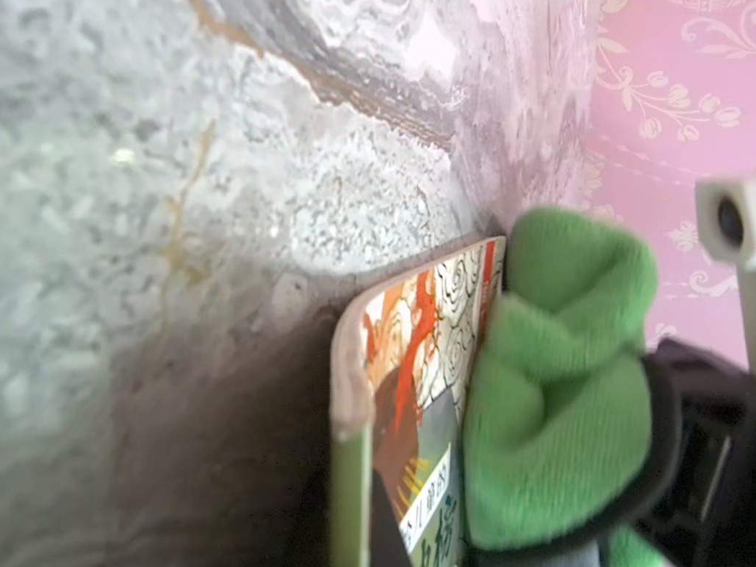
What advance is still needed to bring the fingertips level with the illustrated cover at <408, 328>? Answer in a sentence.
Depth-wise, along the approach, the illustrated cover at <408, 328> lies in front of the fingers by 36mm.

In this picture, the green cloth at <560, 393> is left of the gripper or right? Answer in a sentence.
Horizontally, the green cloth at <560, 393> is offset from the gripper to the right.

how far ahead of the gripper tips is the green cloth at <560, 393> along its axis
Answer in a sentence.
Along where the gripper points, the separation between its tips and the green cloth at <560, 393> is 64mm.

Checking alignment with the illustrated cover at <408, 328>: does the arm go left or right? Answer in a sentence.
The lateral correction needed for the illustrated cover at <408, 328> is to the right.

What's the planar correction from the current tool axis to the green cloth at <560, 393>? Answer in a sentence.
The in-plane displacement from the gripper axis to the green cloth at <560, 393> amounts to 74mm right and 42mm down.

